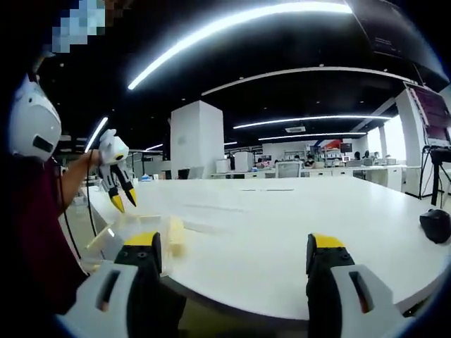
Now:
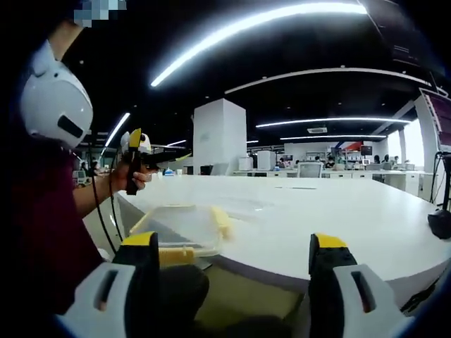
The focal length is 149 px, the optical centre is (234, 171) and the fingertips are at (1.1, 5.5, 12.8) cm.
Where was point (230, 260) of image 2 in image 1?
[178, 283]
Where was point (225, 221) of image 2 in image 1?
[178, 236]
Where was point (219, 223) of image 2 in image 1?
[170, 239]
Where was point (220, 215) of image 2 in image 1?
[174, 229]
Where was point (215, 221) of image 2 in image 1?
[167, 236]
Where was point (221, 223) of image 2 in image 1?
[172, 239]
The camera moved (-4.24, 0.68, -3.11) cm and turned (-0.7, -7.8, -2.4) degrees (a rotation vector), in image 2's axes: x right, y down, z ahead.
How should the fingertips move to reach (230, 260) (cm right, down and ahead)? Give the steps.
In image 1: (178, 283)
Lens distortion: too large to triangulate
Depth ≈ 14.8 cm
Right of the camera ≈ -0.4 cm
Down from the camera ≈ 10.0 cm
From the fingertips = (right, down, depth) - fingertips = (-0.4, 10.0, 14.8) - (1.1, 5.5, 12.8) = (-1.5, 4.5, 2.0) cm
Between the fingers? no
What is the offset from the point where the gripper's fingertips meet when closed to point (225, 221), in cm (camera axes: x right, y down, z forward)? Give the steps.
In image 1: (178, 236)
Lens distortion: too large to triangulate
Depth ≈ 23.1 cm
Right of the camera ≈ -1.5 cm
Down from the camera ≈ 8.0 cm
From the fingertips = (right, down, depth) - fingertips = (-1.5, 8.0, 23.1) - (1.1, 5.5, 12.8) = (-2.6, 2.5, 10.3) cm
Between the fingers? no
